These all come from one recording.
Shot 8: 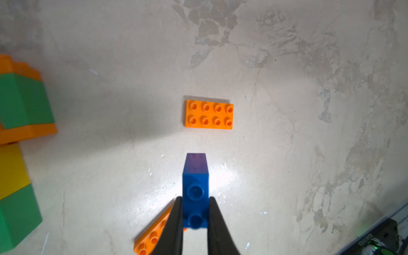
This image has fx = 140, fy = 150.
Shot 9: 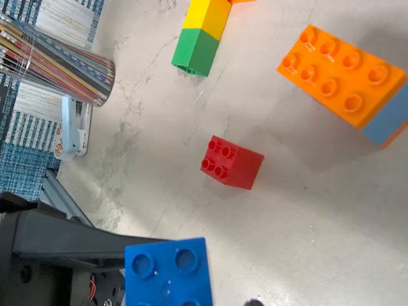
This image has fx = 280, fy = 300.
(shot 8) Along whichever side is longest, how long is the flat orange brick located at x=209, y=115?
6.3 cm
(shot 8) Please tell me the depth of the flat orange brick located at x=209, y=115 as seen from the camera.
17.7 cm
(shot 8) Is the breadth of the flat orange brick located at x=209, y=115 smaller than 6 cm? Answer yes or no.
Yes
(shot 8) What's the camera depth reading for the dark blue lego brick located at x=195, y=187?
8.8 cm
